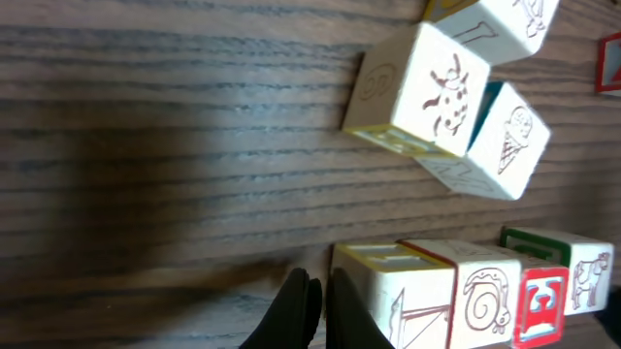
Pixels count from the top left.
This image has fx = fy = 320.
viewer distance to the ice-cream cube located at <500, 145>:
10.2 cm.
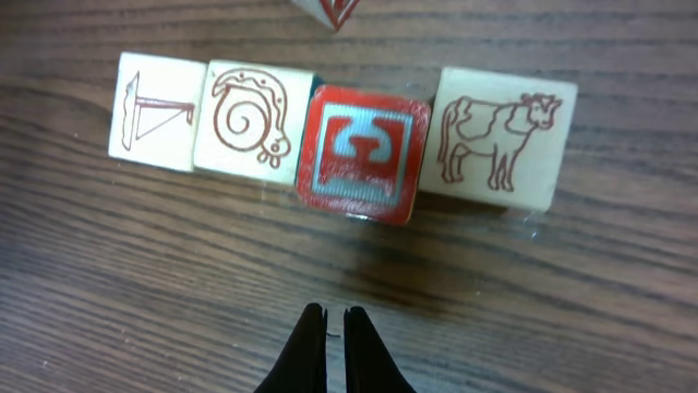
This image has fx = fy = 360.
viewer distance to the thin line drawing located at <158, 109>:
9.8 cm.
